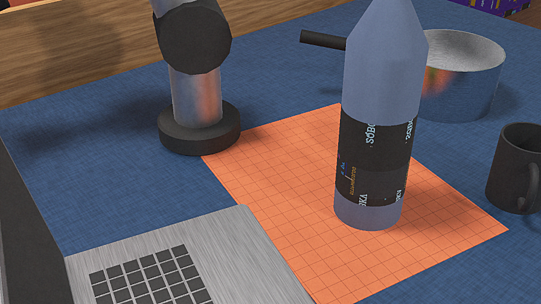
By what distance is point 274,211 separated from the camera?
72.6 cm

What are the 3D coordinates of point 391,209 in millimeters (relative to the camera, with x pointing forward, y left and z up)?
(681, -148, -70)

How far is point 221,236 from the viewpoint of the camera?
2.197 ft

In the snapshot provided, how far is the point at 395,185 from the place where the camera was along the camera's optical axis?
66.0cm

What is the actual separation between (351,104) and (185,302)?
10.97 inches

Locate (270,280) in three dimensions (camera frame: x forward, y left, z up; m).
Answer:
(0.612, 0.000, -0.142)

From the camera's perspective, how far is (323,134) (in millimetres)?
880

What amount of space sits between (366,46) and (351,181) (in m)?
0.172

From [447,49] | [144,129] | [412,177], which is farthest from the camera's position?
[447,49]

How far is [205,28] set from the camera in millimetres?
729

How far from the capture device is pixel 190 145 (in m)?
0.815

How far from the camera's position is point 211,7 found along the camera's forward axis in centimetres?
72.5

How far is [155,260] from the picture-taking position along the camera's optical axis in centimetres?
63.8

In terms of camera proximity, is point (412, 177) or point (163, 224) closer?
point (163, 224)

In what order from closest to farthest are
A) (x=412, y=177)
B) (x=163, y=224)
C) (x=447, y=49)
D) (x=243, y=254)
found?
(x=243, y=254) < (x=163, y=224) < (x=412, y=177) < (x=447, y=49)

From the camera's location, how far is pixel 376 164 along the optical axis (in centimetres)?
63.6

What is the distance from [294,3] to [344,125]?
72.8 cm

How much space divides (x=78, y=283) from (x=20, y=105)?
472mm

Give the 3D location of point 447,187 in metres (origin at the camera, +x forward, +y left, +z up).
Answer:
(0.766, -0.244, -0.050)

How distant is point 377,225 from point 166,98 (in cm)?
46.7

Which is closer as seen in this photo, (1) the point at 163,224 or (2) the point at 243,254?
(2) the point at 243,254

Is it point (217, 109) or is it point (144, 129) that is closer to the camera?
point (217, 109)

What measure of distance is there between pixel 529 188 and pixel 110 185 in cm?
54.3
